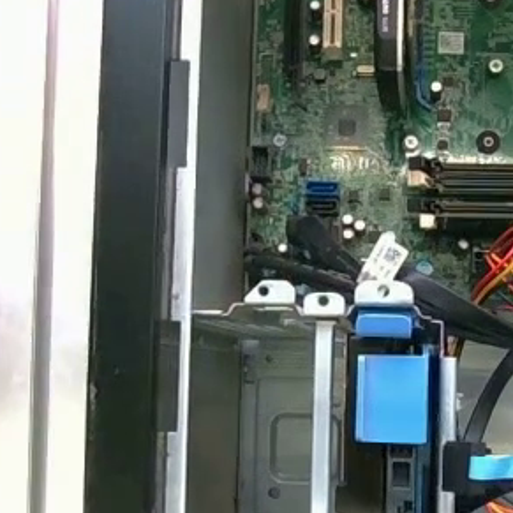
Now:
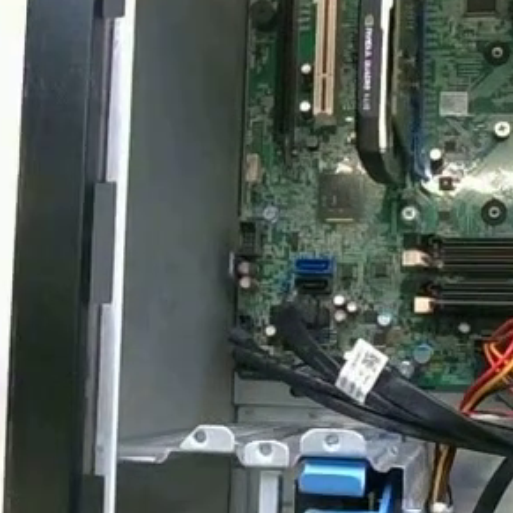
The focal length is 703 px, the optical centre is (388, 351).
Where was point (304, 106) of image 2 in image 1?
[313, 40]
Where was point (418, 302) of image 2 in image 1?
[423, 218]
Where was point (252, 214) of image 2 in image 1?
[262, 141]
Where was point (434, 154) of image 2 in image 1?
[434, 86]
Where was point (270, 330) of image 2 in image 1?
[283, 247]
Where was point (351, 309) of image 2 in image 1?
[358, 228]
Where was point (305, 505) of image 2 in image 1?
[357, 351]
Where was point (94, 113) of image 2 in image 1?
out of view
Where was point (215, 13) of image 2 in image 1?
out of view
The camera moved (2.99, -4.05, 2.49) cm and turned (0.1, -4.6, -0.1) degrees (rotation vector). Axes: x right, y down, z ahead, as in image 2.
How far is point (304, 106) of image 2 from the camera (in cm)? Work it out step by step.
In image 1: (313, 40)
Lens distortion: small
Without the rotation = (313, 40) rotated by (-0.1, 4.6, 0.1) degrees = (370, 43)
Disparity in x = 370 - 304 = 66 px
Pixels from centre = 370 - 388 = -18 px
Depth = (focal length * move right - pixels from centre * move ahead) / disparity = (703 * 2.99 - (-18) * 2.49) / 66 = (2101.97 - (-44.82)) / 66 = 2146.79 / 66 = 32.5 cm
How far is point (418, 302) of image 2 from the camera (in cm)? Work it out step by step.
In image 1: (423, 218)
Lens distortion: small
Without the rotation = (423, 218) rotated by (-0.1, 4.6, 0.1) degrees = (480, 218)
Disparity in y = 218 - 302 = -84 px
Pixels from centre = 218 - 351 = -133 px
Depth = (focal length * move down - pixels from centre * move ahead) / disparity = (703 * (-4.05) - (-133) * 2.49) / (-84) = (-2847.15 - (-331.17)) / (-84) = -2515.98 / (-84) = 30.0 cm
